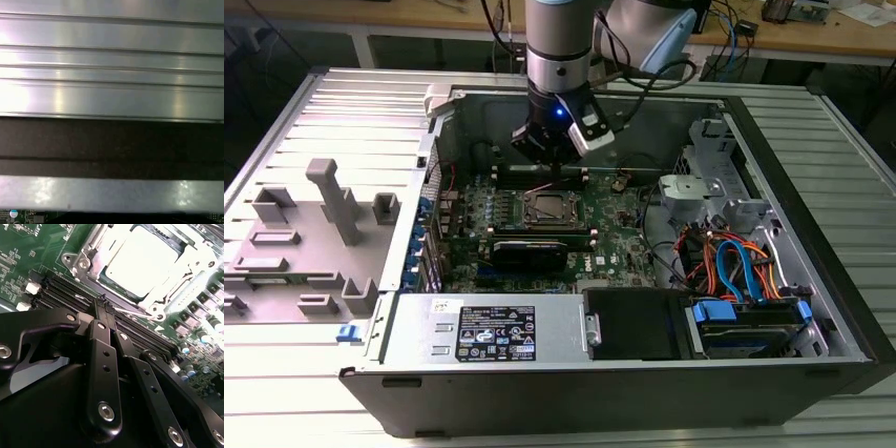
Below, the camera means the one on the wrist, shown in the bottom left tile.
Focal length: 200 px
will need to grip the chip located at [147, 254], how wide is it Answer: 43 millimetres.
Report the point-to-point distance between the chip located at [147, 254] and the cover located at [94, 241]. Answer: 40 millimetres.
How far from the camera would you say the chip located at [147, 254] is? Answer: 146 millimetres.
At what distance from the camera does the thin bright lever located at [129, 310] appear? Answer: 179 millimetres.
